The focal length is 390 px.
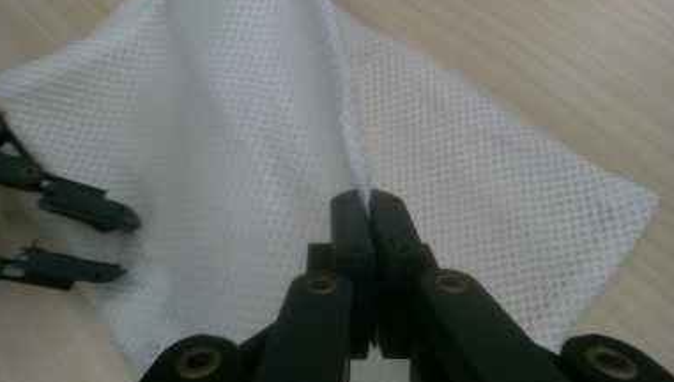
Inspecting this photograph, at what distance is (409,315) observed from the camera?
0.076 m

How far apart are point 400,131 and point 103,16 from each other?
199mm

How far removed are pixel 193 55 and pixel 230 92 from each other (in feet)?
0.123

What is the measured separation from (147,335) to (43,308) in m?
0.059

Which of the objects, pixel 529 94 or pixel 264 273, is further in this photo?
pixel 529 94

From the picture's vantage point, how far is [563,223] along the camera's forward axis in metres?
0.178

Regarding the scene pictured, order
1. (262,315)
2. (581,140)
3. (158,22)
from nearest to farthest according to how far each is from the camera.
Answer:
(262,315) → (581,140) → (158,22)

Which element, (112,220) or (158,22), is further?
(158,22)

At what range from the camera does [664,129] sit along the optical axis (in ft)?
0.616

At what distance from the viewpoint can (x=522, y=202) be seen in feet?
0.600

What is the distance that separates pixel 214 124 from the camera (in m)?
0.184

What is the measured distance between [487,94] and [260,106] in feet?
0.378

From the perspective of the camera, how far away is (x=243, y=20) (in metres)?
0.187

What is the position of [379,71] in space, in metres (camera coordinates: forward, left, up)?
(0.210, -0.023, 0.065)

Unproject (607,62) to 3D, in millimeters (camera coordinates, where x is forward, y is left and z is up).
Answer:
(199, -138, 66)

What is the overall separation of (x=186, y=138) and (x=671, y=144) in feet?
0.773

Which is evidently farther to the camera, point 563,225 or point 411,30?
point 411,30

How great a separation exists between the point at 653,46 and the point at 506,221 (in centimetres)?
12.2

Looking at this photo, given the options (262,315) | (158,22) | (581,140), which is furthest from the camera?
(158,22)

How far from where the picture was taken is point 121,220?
0.176 metres

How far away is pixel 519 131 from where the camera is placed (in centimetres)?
19.1

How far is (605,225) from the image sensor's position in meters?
0.176

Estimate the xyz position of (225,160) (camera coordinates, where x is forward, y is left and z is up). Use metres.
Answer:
(0.178, 0.052, 0.014)
